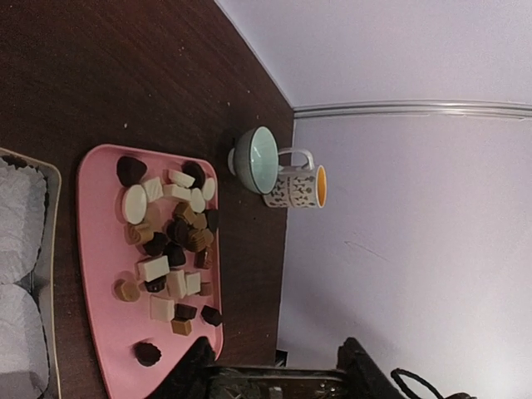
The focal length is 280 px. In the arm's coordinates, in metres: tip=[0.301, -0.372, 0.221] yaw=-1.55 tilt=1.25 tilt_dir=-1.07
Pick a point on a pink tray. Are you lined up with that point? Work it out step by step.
Pink tray: pixel (120, 324)
Where the gripper would land if lowered straight down: (47, 280)
Offset right in the picture ≈ 0.089 m
Offset up in the picture ≈ -0.065 m
Picture right, in the arm's axes = (cos(yaw), sin(yaw)) = (cos(-1.55), sin(-1.55)) = (0.021, -1.000)
Picture up, in the arm's axes = (-sin(yaw), cos(yaw)) = (1.000, 0.021)
Move = offset right × picture right + offset up × picture up = 0.089 × (0.021, -1.000) + (-0.065) × (1.000, 0.021) = (-0.063, -0.090) m
Goal = tip + move = (0.301, -0.372) + (-0.063, -0.090) = (0.238, -0.462) m
Distance to move = √((-0.063)² + (-0.090)²) = 0.110 m
Lined up (within 0.02 m)? 0.110 ≥ 0.02, so no
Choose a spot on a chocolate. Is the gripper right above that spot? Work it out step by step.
Chocolate: pixel (131, 169)
Where the gripper would land if lowered straight down: (47, 280)
Offset right in the picture ≈ 0.095 m
Offset up in the picture ≈ 0.096 m
Picture right, in the arm's axes = (cos(yaw), sin(yaw)) = (cos(-1.55), sin(-1.55)) = (0.021, -1.000)
Picture up, in the arm's axes = (-sin(yaw), cos(yaw)) = (1.000, 0.021)
Move = offset right × picture right + offset up × picture up = 0.095 × (0.021, -1.000) + 0.096 × (1.000, 0.021) = (0.098, -0.093) m
Goal = tip + move = (0.301, -0.372) + (0.098, -0.093) = (0.399, -0.465) m
Distance to move = √(0.098² + (-0.093)²) = 0.135 m
Lined up (within 0.02 m)? 0.135 ≥ 0.02, so no
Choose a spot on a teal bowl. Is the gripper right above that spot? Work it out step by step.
Teal bowl: pixel (261, 158)
Where the gripper would land if lowered straight down: (47, 280)
Offset right in the picture ≈ 0.365 m
Offset up in the picture ≈ 0.156 m
Picture right, in the arm's axes = (cos(yaw), sin(yaw)) = (cos(-1.55), sin(-1.55)) = (0.021, -1.000)
Picture up, in the arm's axes = (-sin(yaw), cos(yaw)) = (1.000, 0.021)
Move = offset right × picture right + offset up × picture up = 0.365 × (0.021, -1.000) + 0.156 × (1.000, 0.021) = (0.164, -0.362) m
Goal = tip + move = (0.301, -0.372) + (0.164, -0.362) = (0.465, -0.734) m
Distance to move = √(0.164² + (-0.362)²) = 0.397 m
Lined up (within 0.02 m)? 0.397 ≥ 0.02, so no
